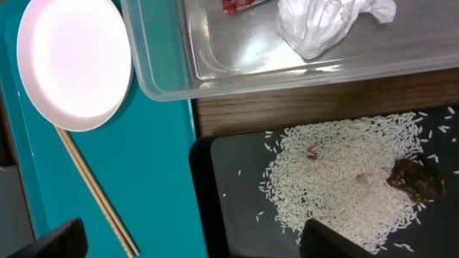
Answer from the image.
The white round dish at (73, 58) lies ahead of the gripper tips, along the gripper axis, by 303 mm.
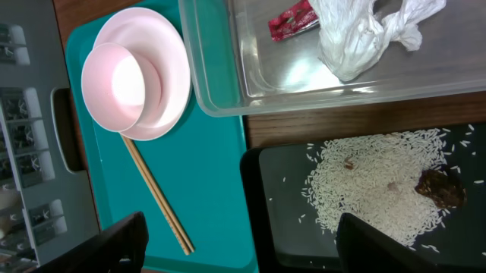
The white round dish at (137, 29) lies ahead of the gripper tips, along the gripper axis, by 320 mm.
